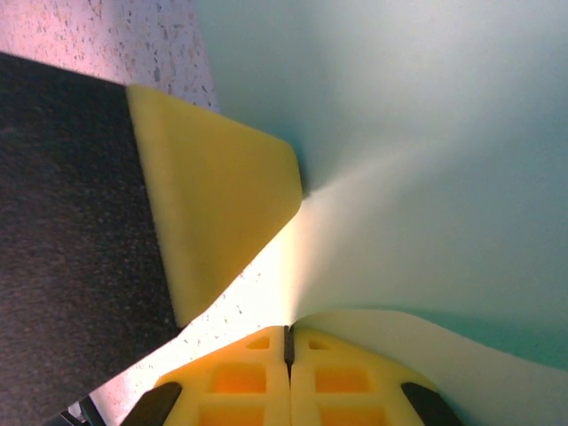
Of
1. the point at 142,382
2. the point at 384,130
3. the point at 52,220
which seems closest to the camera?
the point at 52,220

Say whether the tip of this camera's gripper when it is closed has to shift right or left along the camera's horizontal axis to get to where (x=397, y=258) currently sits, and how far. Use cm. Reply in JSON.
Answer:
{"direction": "right", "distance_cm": 2.1}

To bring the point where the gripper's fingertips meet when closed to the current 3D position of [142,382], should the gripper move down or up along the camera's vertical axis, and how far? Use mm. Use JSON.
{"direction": "down", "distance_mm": 78}

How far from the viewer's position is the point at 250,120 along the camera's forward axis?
0.295 feet

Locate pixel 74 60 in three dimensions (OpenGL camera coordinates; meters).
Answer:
(-0.105, 0.078, -0.172)

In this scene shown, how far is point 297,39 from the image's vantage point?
0.239ft

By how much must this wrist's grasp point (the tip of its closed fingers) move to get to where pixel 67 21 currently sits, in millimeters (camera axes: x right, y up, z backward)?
(-108, 129, -74)

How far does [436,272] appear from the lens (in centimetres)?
6.4

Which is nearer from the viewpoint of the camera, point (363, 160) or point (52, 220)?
point (52, 220)

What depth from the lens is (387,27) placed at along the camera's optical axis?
0.059m

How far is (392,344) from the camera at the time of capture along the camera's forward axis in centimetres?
7.5

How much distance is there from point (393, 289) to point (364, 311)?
0.034ft

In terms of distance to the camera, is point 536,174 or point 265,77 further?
point 265,77

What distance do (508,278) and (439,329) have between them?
0.017 meters

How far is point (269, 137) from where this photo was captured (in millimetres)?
68

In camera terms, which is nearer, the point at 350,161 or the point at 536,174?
the point at 536,174

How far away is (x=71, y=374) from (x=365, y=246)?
55mm

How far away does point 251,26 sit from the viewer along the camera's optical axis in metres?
0.081

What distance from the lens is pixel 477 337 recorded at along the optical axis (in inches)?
2.41

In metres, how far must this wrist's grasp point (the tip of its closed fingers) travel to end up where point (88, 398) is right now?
0.441

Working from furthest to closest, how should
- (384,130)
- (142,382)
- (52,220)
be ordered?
(142,382) → (384,130) → (52,220)

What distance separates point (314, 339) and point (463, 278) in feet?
0.121

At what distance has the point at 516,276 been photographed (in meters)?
0.054

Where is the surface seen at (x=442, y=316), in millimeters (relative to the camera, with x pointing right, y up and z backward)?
(30, -19, -65)

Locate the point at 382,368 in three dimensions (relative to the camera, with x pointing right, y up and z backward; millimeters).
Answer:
(19, -30, -67)

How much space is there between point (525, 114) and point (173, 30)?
9.8 cm

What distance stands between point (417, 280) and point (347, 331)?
2.5 cm
